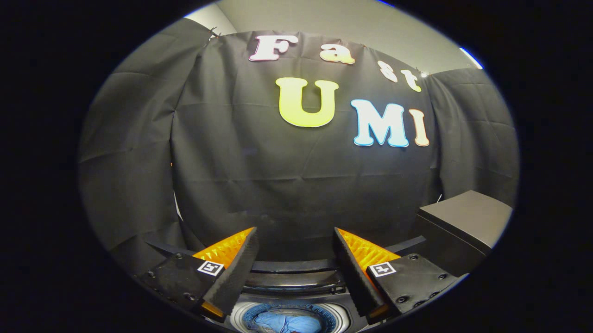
estimated depth of the surface at (265,129): 610 millimeters
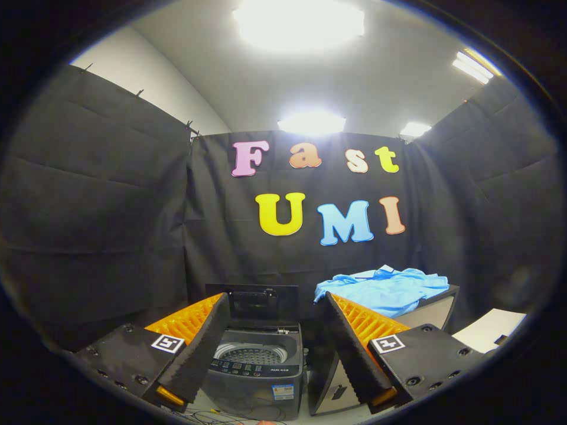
estimated depth of the surface at (208,195): 1177 millimeters
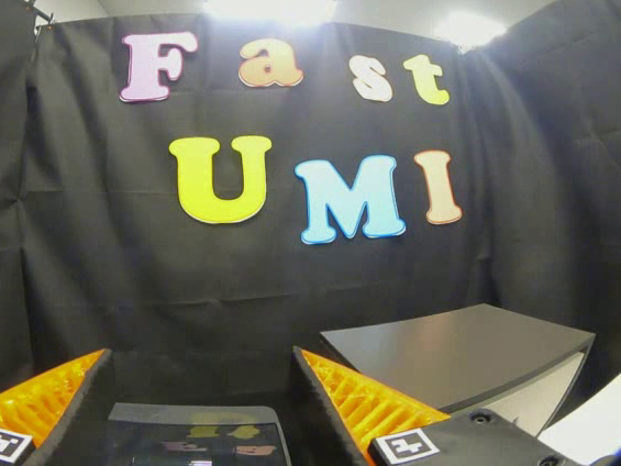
estimated depth of the grey cabinet at (467,355): 435 millimeters
